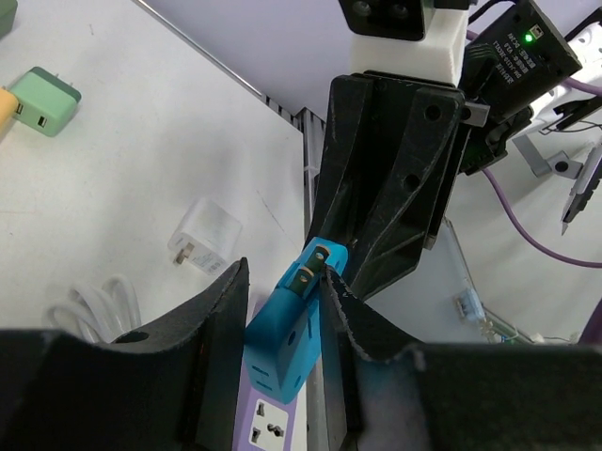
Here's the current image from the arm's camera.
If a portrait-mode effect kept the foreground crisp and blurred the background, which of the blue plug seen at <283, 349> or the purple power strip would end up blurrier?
the purple power strip
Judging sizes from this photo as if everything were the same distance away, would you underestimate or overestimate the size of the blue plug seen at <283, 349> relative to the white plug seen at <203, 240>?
overestimate
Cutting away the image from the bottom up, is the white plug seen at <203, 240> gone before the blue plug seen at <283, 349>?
no
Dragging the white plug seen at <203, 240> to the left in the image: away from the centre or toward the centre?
away from the centre
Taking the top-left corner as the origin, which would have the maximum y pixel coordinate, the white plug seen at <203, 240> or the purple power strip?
the purple power strip
